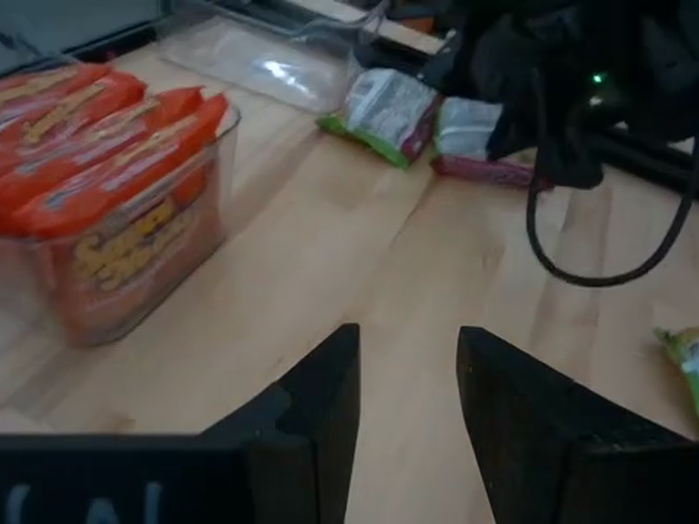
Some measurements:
Query: Work out which of pixel [637, 406] and pixel [67, 248] is closer to the camera.
A) pixel [67, 248] B) pixel [637, 406]
Result: A
Query: Tell me how far into the scene pixel [564, 290] sits, measured from the camera.
A) 83.3 cm B) 40.8 cm
Result: B
Query: Length of the straight line joining pixel [93, 320] and pixel [259, 34]?
A) 49.3 cm B) 82.1 cm C) 17.8 cm D) 29.7 cm
Result: A
Query: I want to know how far pixel [564, 290] is from pixel [382, 355].
A) 38.2 cm B) 18.7 cm
Result: B
Query: What depth would a depth sensor at the camera report for pixel [259, 34]?
A) 240.3 cm B) 33.4 cm C) 64.5 cm D) 124.5 cm
Result: C
